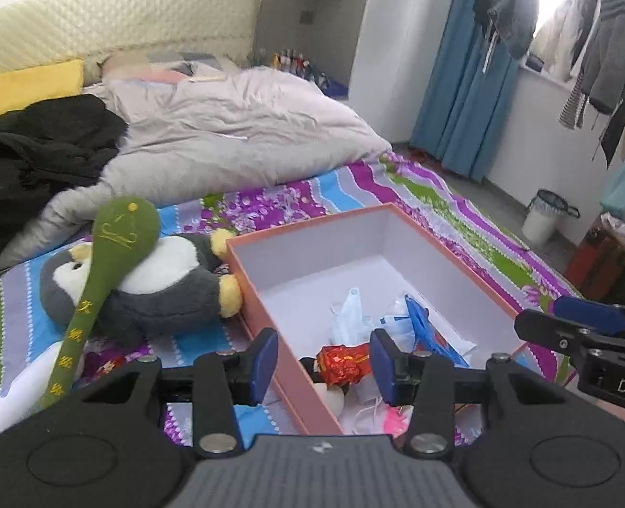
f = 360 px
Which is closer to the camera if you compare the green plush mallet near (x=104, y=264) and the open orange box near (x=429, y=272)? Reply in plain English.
Between the green plush mallet near (x=104, y=264) and the open orange box near (x=429, y=272), the one that comes first in depth is the green plush mallet.
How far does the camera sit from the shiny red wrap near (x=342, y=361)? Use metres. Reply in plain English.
The z-distance from the camera to the shiny red wrap near (x=342, y=361) is 0.408 m.
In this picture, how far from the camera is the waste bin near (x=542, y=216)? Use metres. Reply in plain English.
The z-distance from the camera to the waste bin near (x=542, y=216) is 1.824 m.
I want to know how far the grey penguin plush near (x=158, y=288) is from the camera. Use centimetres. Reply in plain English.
In this image, the depth of the grey penguin plush near (x=158, y=288) is roughly 43.3 cm.
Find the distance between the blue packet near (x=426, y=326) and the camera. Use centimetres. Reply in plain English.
The z-distance from the camera to the blue packet near (x=426, y=326) is 48.1 cm.
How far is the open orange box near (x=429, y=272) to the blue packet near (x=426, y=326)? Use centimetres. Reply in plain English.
From the open orange box near (x=429, y=272) to the blue packet near (x=426, y=326) it is 13.2 cm.
